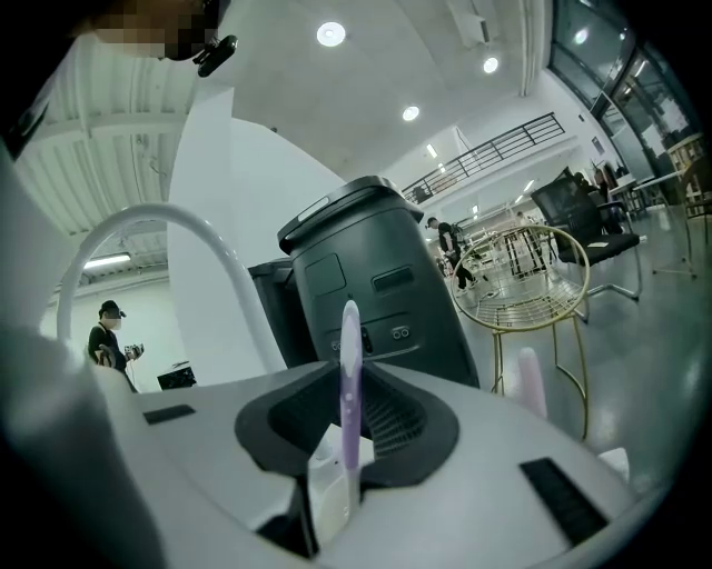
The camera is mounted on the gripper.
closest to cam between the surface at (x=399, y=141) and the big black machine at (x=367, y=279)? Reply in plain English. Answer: The closer one is the big black machine at (x=367, y=279).
